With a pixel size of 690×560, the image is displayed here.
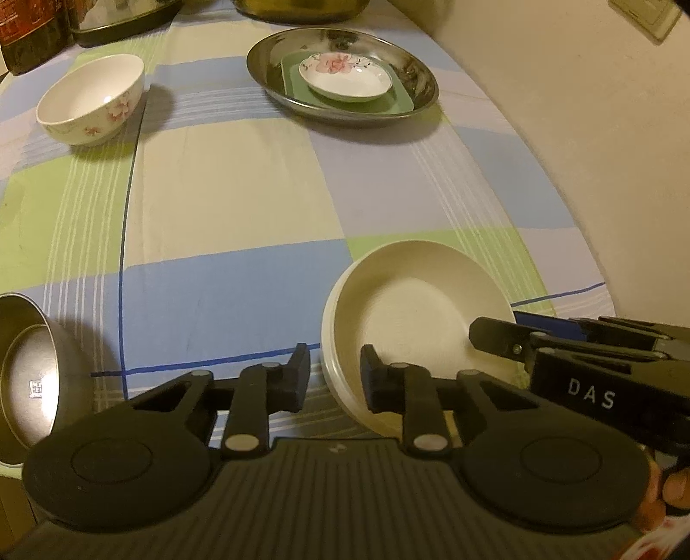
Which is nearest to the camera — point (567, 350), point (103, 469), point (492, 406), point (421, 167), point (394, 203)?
point (103, 469)

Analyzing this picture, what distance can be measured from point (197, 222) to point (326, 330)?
0.14 meters

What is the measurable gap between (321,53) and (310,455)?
0.40 meters

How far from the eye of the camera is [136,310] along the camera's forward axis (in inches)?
7.54

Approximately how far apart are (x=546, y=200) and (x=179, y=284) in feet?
1.28

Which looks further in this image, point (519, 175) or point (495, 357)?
point (519, 175)

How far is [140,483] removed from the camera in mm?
41

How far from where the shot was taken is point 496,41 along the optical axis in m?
0.35

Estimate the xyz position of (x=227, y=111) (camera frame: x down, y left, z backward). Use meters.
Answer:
(-0.164, 0.110, -0.284)

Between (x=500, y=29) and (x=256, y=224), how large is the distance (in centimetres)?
46.4

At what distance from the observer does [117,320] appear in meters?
0.19

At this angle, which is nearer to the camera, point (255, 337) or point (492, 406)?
point (492, 406)

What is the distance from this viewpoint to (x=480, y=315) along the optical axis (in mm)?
192

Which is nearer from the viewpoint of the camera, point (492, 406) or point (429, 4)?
point (492, 406)

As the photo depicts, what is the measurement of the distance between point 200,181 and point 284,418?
0.20 meters

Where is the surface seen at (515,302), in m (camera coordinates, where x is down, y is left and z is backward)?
(0.025, -0.153, -0.245)

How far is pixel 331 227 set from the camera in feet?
0.80

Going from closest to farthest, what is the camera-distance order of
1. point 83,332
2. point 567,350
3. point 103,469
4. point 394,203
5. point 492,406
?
point 103,469, point 492,406, point 567,350, point 83,332, point 394,203

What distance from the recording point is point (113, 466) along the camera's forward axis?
43 mm

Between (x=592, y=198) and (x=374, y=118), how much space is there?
0.28 meters

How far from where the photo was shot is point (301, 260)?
8.99 inches

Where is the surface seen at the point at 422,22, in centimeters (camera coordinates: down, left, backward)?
(-51.0, -17.5, -48.7)

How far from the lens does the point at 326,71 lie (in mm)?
328
